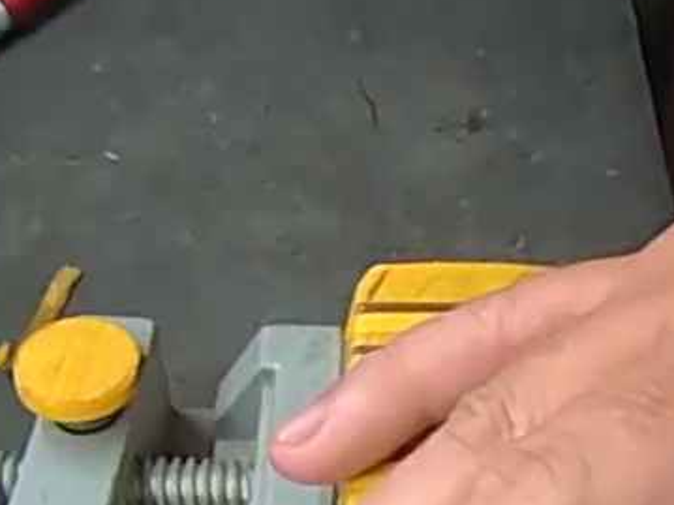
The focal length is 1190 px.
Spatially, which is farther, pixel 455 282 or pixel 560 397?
pixel 455 282

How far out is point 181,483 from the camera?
233 mm

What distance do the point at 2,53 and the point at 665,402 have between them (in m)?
0.294

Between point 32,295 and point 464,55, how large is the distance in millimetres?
164

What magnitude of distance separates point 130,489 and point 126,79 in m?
0.193

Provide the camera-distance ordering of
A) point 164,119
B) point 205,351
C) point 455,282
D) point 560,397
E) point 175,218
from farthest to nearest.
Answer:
point 164,119, point 175,218, point 205,351, point 455,282, point 560,397

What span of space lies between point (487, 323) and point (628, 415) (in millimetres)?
47

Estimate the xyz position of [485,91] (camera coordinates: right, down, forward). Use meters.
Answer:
(0.047, -0.051, 0.382)

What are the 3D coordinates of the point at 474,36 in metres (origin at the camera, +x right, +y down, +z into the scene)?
(0.045, -0.072, 0.403)

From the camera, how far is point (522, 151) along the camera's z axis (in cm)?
36.1

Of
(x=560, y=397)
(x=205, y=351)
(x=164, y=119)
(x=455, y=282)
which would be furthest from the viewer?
(x=164, y=119)

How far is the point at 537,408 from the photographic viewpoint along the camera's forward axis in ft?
0.586

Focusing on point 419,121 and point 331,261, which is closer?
point 331,261

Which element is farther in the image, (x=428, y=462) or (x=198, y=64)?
(x=198, y=64)

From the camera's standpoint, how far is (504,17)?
41.1cm

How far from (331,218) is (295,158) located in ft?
0.092

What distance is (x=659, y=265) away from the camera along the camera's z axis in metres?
0.198

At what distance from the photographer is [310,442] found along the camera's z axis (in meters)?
0.198

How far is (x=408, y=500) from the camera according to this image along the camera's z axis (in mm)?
179

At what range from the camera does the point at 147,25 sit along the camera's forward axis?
41.3 centimetres

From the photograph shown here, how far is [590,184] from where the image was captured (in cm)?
34.8

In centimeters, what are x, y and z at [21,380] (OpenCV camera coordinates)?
(-5.9, 2.4, 21.9)

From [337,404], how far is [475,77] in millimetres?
208
